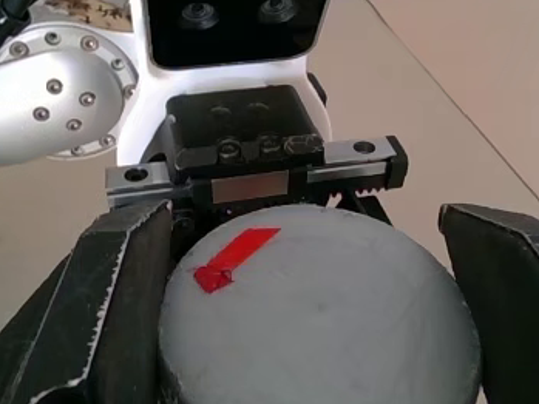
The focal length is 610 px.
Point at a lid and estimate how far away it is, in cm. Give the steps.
Location: (315, 333)
Opposite edges: (161, 369), (479, 350)
Size in the image = sqrt((479 - 161)^2 + (369 - 350)^2) = 319 px
Actual size: about 4.4 cm
Distance from the camera = focal length * actual size / size in the image = 610 * 4.4 / 319 = 8.4 cm
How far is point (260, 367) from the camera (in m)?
0.081
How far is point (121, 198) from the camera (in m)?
0.139
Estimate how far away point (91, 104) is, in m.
0.220
